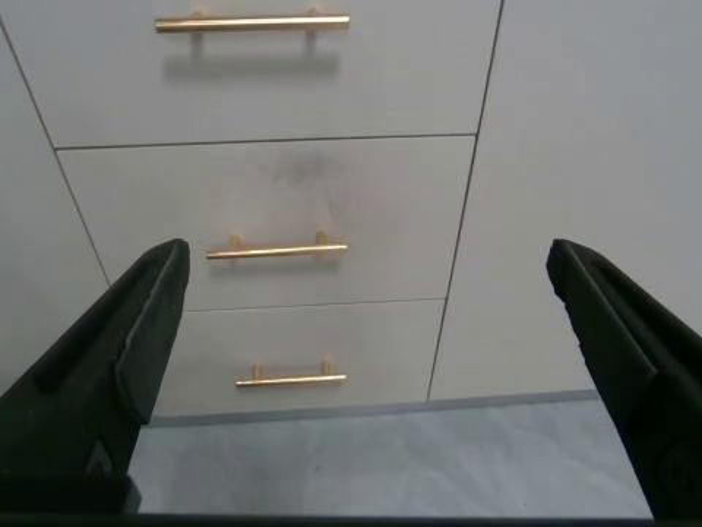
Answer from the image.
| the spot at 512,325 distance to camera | 70.0 centimetres. |
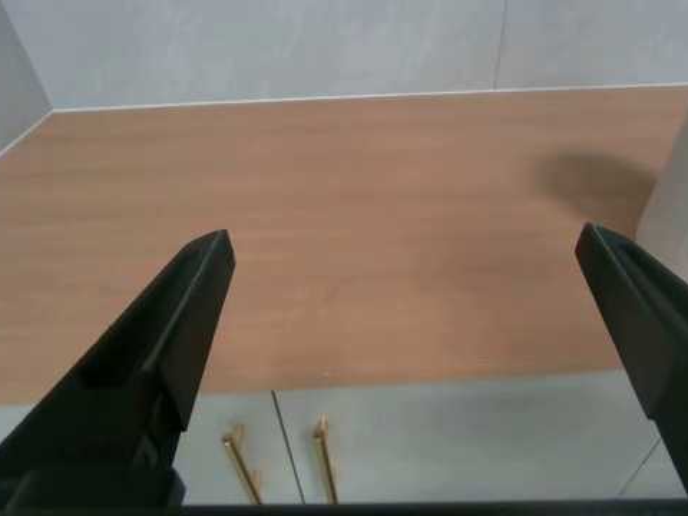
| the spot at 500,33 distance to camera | 75.0 centimetres. |
